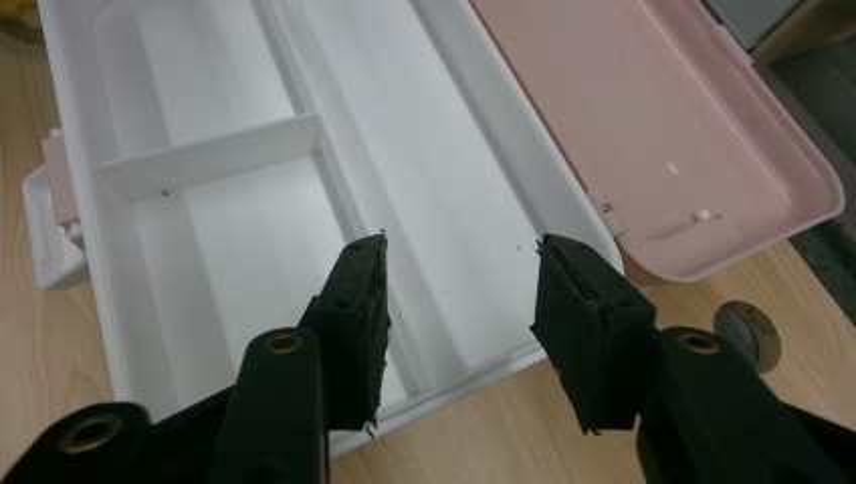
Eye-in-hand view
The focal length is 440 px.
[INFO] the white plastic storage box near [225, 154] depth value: 15.8 cm
